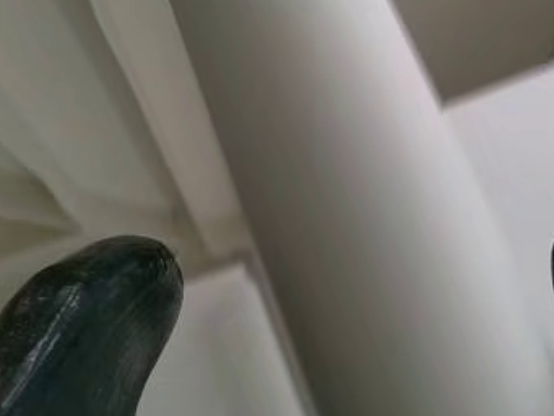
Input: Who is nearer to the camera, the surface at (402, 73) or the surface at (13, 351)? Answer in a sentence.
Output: The closer one is the surface at (13, 351).
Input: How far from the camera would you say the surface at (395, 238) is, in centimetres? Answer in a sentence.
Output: It's 8.1 cm away.
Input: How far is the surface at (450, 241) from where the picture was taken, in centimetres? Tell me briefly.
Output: 8.0 cm, roughly.
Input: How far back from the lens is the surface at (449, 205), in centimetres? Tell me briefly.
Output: Around 8.2 cm.
